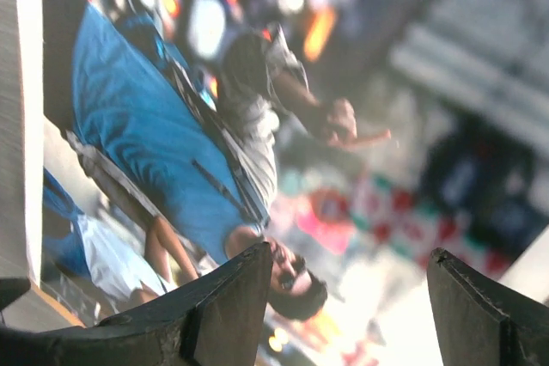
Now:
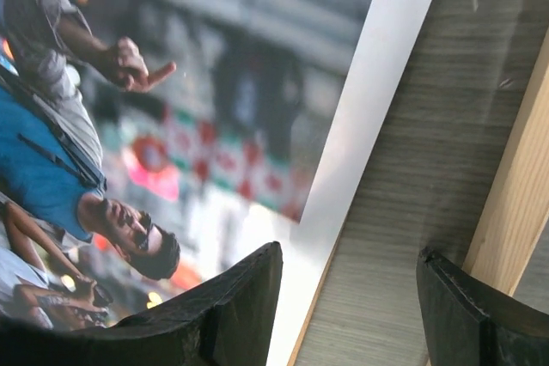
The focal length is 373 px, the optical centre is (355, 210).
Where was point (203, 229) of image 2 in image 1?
[360, 286]
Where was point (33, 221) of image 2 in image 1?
[176, 237]
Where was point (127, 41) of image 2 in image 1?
[344, 103]
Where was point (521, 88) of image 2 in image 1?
out of view
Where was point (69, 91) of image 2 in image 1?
[262, 133]
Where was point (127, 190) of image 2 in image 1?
[289, 233]
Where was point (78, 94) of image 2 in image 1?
[271, 138]
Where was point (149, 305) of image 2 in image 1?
[272, 340]
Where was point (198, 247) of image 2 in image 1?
[348, 299]
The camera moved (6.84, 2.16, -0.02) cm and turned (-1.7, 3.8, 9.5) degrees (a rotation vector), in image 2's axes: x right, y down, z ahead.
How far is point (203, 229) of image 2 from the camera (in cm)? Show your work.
In image 1: (360, 286)
Lens distortion: small
Without the rotation = (360, 286) rotated by (1.7, -3.8, -9.5) degrees = (347, 275)
Shift in x = 347 − 203 = 144 px
Pixels from centre = 347 − 355 = -8 px
Depth = (focal length × move right − pixels from centre × move ahead) ÷ shift = (373 × 6.84 − (-8) × (-0.02)) ÷ 144 = (2551.32 − 0.16) ÷ 144 = 2551.16 ÷ 144 = 17.7 cm
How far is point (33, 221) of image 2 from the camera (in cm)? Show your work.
In image 1: (176, 237)
Lens distortion: small
Without the rotation = (176, 237) rotated by (1.7, -3.8, -9.5) degrees = (152, 259)
Shift in x = 152 − 33 = 119 px
Pixels from centre = 152 − 355 = -203 px
Depth = (focal length × move right − pixels from centre × move ahead) ÷ shift = (373 × 6.84 − (-203) × (-0.02)) ÷ 119 = (2551.32 − 4.06) ÷ 119 = 2547.26 ÷ 119 = 21.4 cm
